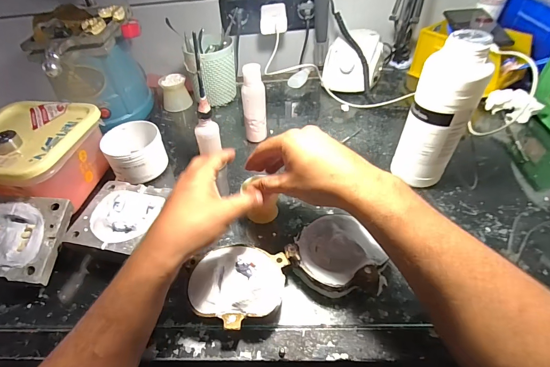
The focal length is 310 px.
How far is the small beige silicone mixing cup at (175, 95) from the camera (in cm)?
64.8
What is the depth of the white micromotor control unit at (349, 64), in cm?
63.0
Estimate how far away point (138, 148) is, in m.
0.477
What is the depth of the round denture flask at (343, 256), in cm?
36.6
